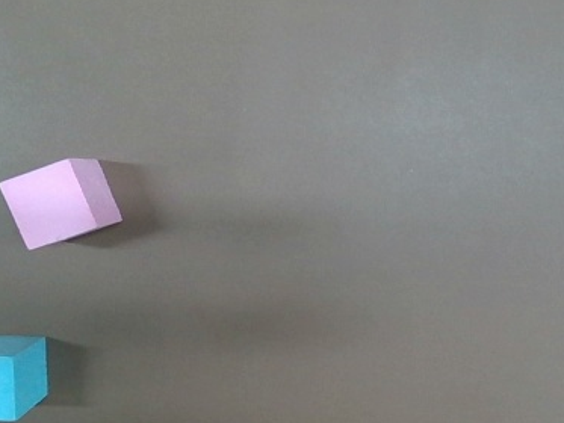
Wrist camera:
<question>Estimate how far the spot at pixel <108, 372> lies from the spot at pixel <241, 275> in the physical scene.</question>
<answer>16.1 centimeters</answer>
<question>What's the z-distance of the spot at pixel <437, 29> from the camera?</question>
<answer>51.5 centimeters</answer>
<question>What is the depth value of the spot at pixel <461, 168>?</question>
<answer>52.1 centimeters</answer>
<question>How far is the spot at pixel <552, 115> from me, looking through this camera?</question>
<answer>50.8 centimeters</answer>
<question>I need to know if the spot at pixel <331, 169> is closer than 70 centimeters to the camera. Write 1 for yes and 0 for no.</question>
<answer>1</answer>
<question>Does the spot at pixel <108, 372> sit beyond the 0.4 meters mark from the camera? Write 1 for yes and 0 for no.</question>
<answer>1</answer>
